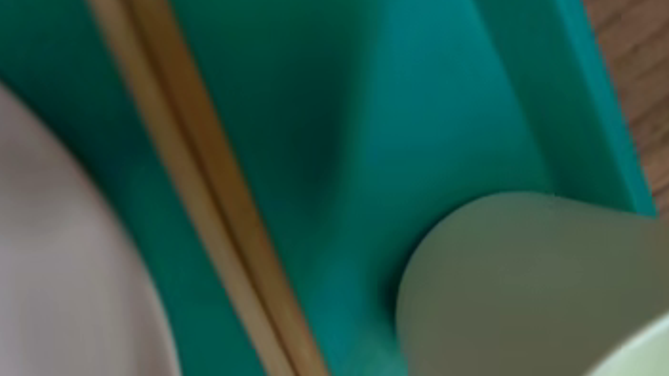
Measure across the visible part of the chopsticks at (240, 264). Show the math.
Real size: about 1.4 cm
Edges: (218, 274), (274, 250)
Apparent size = sqrt((274 - 218)^2 + (274 - 250)^2) = 61 px
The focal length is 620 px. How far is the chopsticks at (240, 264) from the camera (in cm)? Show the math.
Distance from the camera = focal length * real size / apparent size = 620 * 1.4 / 61 = 14.2 cm
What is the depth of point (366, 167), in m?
0.145
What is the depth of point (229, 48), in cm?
13.1
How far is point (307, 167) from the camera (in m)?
0.143
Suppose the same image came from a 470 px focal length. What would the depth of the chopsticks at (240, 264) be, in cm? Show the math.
Distance from the camera = focal length * real size / apparent size = 470 * 1.4 / 61 = 10.8 cm
